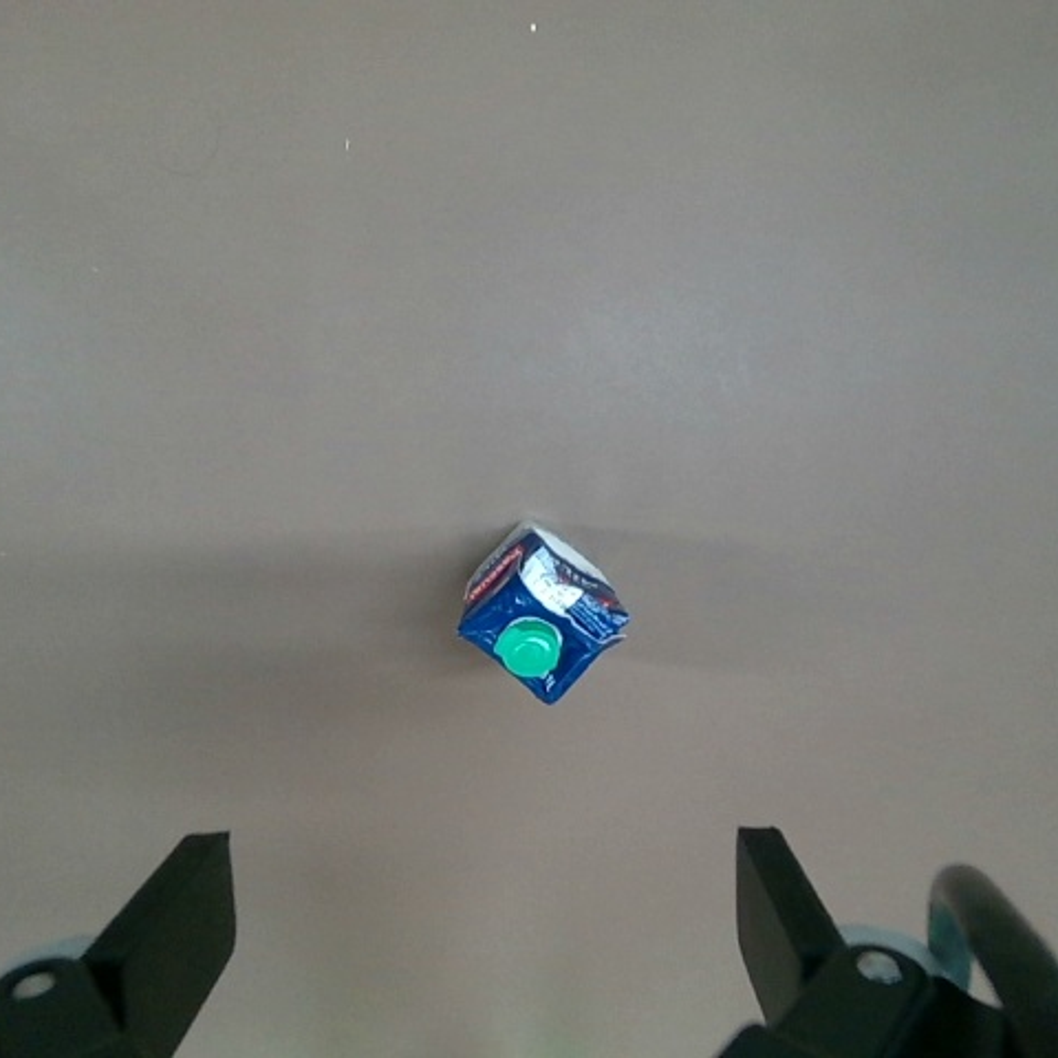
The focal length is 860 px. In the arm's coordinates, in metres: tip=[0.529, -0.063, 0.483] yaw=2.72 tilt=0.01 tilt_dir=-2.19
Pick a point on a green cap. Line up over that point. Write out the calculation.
Green cap: at (527, 644)
Where the gripper would land: (513, 593)
Error right in the image: about 0.007 m
Error up in the image: about -0.025 m
Image right, in the arm's axes = (cos(yaw), sin(yaw)) = (cos(2.72), sin(2.72)) = (-0.912, 0.409)
Image up, in the arm's axes = (-sin(yaw), cos(yaw)) = (-0.409, -0.912)
Move = error right * image right + error up * image up = 0.007 * (-0.912, 0.409) + (-0.025) * (-0.409, -0.912) = (0.004, 0.026) m
Goal = tip + move = (0.529, -0.063) + (0.004, 0.026) = (0.533, -0.037) m
Distance to move = sqrt(0.004^2 + 0.026^2) = 0.026 m
Already lined up (within 0.02 m)? 0.026 >= 0.02, so no
